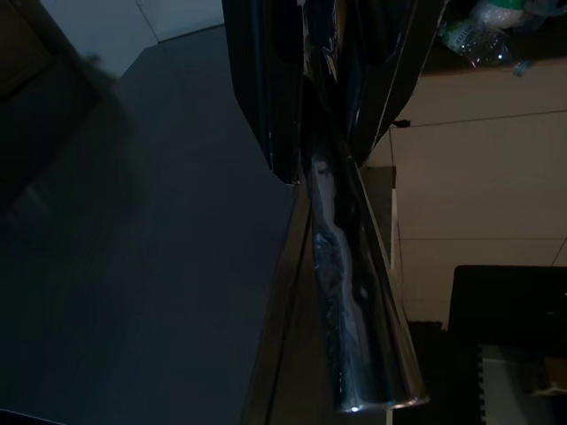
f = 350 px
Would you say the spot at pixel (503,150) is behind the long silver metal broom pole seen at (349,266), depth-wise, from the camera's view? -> Yes
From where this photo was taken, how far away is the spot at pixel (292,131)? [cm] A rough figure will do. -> About 8 centimetres
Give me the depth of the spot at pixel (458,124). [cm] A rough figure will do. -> About 83 centimetres
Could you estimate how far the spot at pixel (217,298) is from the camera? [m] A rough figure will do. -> About 0.32 metres
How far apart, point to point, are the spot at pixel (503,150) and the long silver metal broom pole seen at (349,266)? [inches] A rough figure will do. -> About 38 inches
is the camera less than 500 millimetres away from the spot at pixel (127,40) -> No
